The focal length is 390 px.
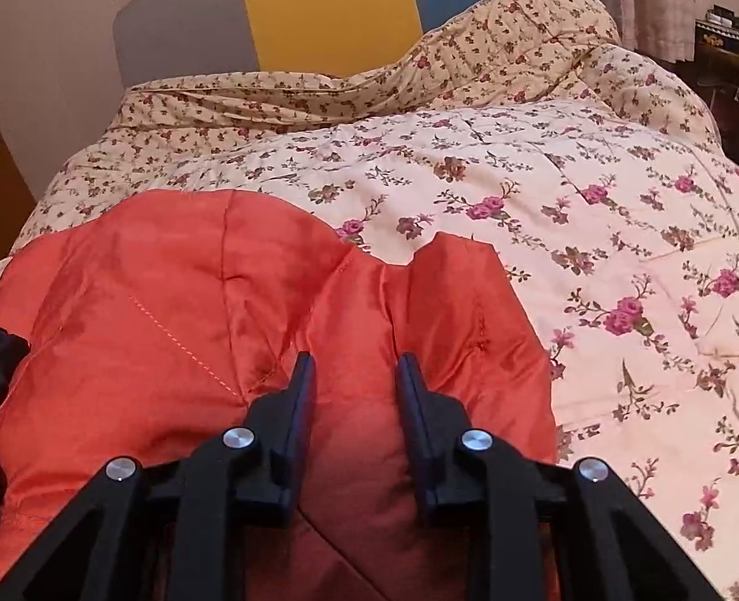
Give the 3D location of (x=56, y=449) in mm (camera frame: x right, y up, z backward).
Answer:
(-87, -44, -78)

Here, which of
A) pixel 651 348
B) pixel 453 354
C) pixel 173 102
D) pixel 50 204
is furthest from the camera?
pixel 173 102

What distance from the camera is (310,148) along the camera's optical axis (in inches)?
19.61

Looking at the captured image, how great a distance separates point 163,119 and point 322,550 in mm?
960

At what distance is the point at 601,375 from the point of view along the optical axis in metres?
0.15

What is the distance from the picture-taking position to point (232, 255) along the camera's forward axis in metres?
0.13

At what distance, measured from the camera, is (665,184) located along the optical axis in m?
0.24

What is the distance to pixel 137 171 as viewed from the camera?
24.23 inches

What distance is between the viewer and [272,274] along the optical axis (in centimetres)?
13.2

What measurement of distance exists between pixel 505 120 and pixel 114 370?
536 mm

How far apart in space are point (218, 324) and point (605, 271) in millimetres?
201

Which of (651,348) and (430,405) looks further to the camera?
(651,348)

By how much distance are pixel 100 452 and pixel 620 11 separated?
1340 mm

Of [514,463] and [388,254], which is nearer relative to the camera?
[514,463]

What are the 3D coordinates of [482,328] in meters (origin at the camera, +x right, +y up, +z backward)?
(0.035, -0.009, -0.119)

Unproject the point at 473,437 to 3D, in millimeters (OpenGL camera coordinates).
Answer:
(22, -29, -78)

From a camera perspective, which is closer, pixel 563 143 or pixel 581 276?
pixel 581 276

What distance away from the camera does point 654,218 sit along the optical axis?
21.6cm

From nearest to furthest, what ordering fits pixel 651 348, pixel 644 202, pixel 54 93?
pixel 651 348
pixel 644 202
pixel 54 93

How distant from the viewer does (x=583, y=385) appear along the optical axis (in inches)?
6.04

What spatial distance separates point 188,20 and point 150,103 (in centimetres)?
22.4

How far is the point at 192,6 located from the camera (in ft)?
2.14

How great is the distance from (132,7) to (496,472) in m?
1.14
